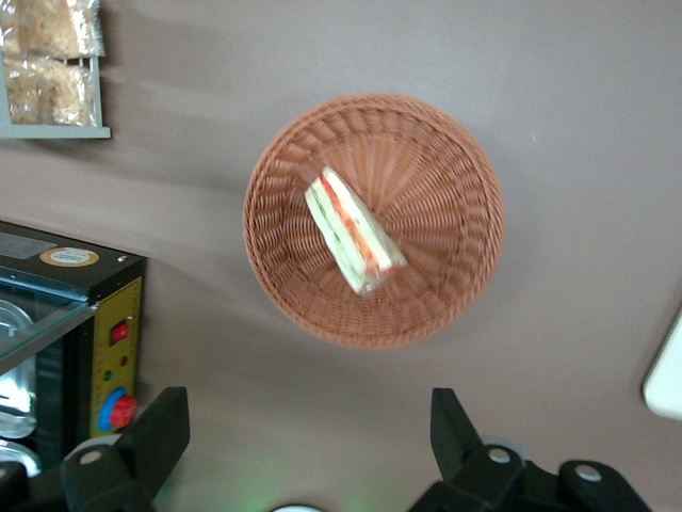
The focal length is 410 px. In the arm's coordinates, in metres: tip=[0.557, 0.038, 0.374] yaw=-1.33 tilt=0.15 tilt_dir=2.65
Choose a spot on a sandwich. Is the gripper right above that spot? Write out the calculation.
Sandwich: at (354, 230)
Spot straight below the gripper: (356, 241)
Error right in the image ~ -0.003 m
Error up in the image ~ 0.009 m
Image right, in the arm's axes = (cos(yaw), sin(yaw)) = (cos(-1.33), sin(-1.33)) = (0.238, -0.971)
Image up, in the arm's axes = (-sin(yaw), cos(yaw)) = (0.971, 0.238)
Move = error right * image right + error up * image up = -0.003 * (0.238, -0.971) + 0.009 * (0.971, 0.238) = (0.008, 0.005) m
Goal = tip + move = (0.557, 0.038) + (0.008, 0.005) = (0.565, 0.043) m
Distance to move = sqrt(0.008**2 + 0.005**2) = 0.009 m
Lined up (within 0.02 m)? 0.009 < 0.02, so yes
